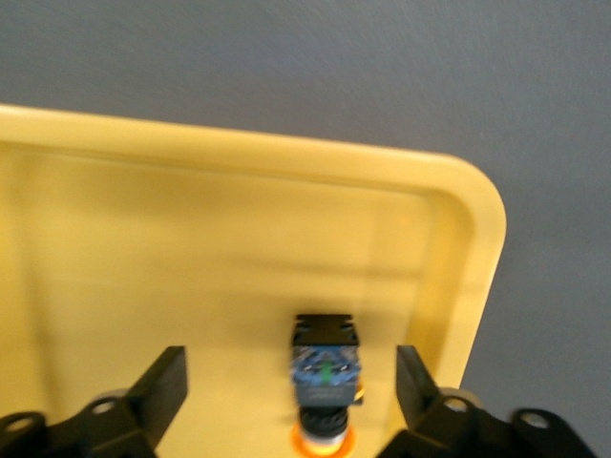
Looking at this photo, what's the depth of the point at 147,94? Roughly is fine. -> 17 centimeters
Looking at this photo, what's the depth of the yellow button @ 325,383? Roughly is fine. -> 19 centimeters
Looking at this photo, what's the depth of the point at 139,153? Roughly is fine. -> 16 centimeters
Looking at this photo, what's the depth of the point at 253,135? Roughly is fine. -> 16 centimeters
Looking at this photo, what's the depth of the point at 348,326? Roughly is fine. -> 20 centimeters
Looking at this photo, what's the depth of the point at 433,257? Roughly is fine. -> 20 centimeters
